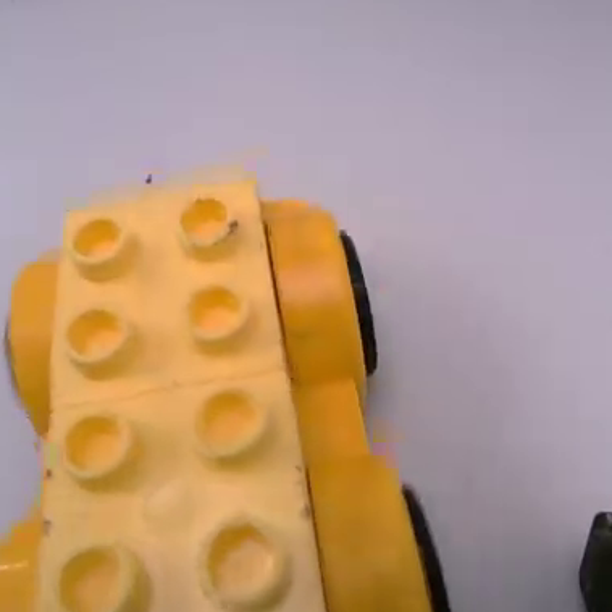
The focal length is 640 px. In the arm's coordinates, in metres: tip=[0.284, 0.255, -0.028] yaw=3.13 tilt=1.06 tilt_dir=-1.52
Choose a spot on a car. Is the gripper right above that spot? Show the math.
Car: pixel (189, 461)
Spot straight below the gripper: (276, 552)
Gap right in the picture ≈ -0.007 m
Gap up in the picture ≈ 0.004 m
Picture right, in the arm's axes = (cos(yaw), sin(yaw)) = (cos(3.13), sin(3.13)) = (-1.000, 0.012)
Picture up, in the arm's axes = (-sin(yaw), cos(yaw)) = (-0.012, -1.000)
Move = gap right × picture right + gap up × picture up = -0.007 × (-1.000, 0.012) + 0.004 × (-0.012, -1.000) = (0.007, -0.004) m
Goal = tip + move = (0.284, 0.255) + (0.007, -0.004) = (0.291, 0.251) m
Length of the move = √(0.007² + (-0.004)²) = 0.008 m
Lined up (within 0.02 m)? 0.008 < 0.02, so yes
